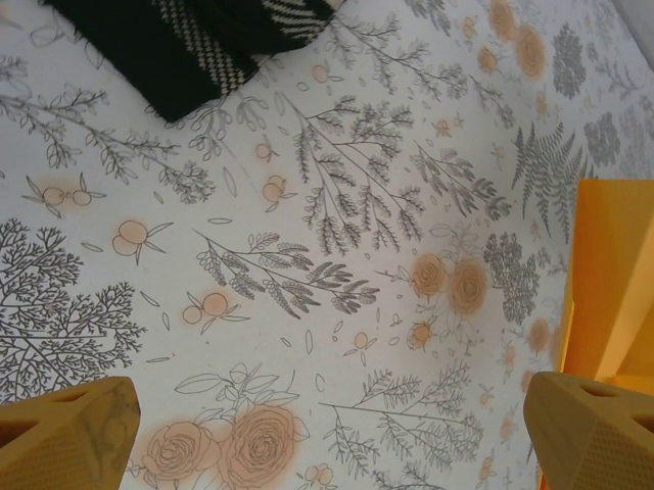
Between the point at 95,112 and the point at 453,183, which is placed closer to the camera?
the point at 95,112

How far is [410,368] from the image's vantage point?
0.841ft

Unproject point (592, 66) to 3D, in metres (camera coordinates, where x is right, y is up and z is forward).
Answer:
(0.250, 0.166, 0.370)

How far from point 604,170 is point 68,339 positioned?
1.501 feet

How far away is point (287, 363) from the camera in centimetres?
20.8

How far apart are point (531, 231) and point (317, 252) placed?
0.21 m

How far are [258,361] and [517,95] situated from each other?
27.5 centimetres

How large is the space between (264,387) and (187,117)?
0.13 meters

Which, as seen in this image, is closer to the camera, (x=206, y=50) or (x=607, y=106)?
(x=206, y=50)

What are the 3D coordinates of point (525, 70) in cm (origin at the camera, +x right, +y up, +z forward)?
(15.9, 13.7, 31.3)

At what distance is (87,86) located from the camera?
0.510 ft

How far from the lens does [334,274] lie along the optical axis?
0.729ft

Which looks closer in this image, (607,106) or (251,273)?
(251,273)

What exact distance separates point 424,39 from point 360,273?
0.15 metres

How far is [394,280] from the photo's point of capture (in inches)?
9.70

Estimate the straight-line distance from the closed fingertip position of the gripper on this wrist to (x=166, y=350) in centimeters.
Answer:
10.8

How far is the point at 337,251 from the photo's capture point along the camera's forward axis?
8.76 inches

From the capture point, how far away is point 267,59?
0.19m

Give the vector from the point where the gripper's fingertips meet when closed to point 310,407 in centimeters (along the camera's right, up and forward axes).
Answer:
(-0.9, -5.3, 12.3)

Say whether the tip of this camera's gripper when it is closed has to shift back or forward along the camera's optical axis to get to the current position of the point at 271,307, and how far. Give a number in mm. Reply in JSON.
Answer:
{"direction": "forward", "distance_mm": 108}

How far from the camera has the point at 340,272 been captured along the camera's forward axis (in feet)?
0.74

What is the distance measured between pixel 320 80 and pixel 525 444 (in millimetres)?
330

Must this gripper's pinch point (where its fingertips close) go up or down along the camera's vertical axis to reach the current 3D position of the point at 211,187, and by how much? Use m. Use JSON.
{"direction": "up", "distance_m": 0.061}

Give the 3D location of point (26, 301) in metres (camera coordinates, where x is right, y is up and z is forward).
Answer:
(-0.110, -0.021, 0.147)

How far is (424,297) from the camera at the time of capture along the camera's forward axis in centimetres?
26.1

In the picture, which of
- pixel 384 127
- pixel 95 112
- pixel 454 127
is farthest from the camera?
pixel 454 127

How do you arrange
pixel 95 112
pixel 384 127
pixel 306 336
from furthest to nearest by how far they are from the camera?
pixel 384 127 → pixel 306 336 → pixel 95 112
